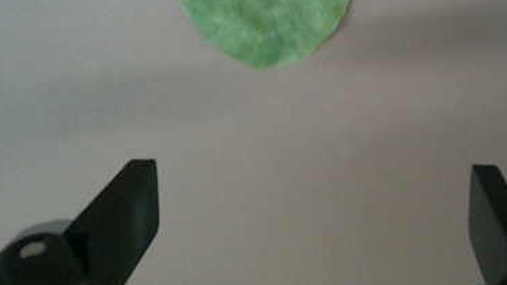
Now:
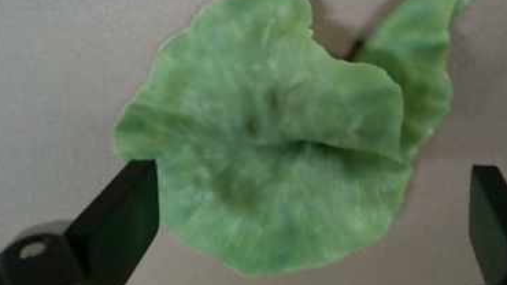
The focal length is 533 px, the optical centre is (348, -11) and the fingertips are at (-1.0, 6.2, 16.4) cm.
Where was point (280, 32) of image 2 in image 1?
out of view
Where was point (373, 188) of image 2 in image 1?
[327, 4]
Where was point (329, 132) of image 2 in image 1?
out of view
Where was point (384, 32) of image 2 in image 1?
out of view
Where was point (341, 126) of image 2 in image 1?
out of view
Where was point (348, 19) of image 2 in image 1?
out of view
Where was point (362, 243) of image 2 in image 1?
[321, 39]
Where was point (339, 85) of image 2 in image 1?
out of view
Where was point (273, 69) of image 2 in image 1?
out of view
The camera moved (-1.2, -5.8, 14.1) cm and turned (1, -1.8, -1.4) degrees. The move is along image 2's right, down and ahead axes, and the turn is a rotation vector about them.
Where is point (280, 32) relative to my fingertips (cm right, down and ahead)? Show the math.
Same point in image 1: out of view, so can't triangulate
Estimated depth ≈ 19.0 cm
Right of the camera = (x - centre x) × depth / focal length = (280 - 348) × 19.0 / 533 = -2.4 cm
Down from the camera = (y - centre y) × depth / focal length = (32 - (-11)) × 19.0 / 533 = 1.5 cm
From the fingertips = (right, down, depth) - fingertips = (-2.4, 1.5, 19.0) - (-1.0, 6.2, 16.4) = (-1.4, -4.7, 2.6) cm
Is that point where the fingertips would close? no
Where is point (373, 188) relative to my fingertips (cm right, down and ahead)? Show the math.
Same point in image 1: (327, 4)
Lens distortion: small
Without the rotation = (327, 4) rotated by (-1, 1.8, 1.4) degrees = (343, 13)
Parallax in y = 13 - 188 = -175 px
Pixels from centre = 13 - (-11) = 24 px
Depth = (focal length × move down - pixels from centre × move ahead) / parallax = (533 × (-5.8) - 24 × 14.1) / (-175) = (-3091.4 - 338.4) / (-175) = -3429.8 / (-175) = 19.6 cm
Right of the camera = (x - centre x) × depth / focal length = (373 - 348) × 19.6 / 533 = 0.9 cm
Down from the camera = (y - centre y) × depth / focal length = (188 - (-11)) × 19.6 / 533 = 7.3 cm
From the fingertips = (right, down, depth) - fingertips = (0.9, 7.3, 19.6) - (-1.0, 6.2, 16.4) = (1.9, 1.1, 3.2) cm
Is that point where the fingertips would close? no
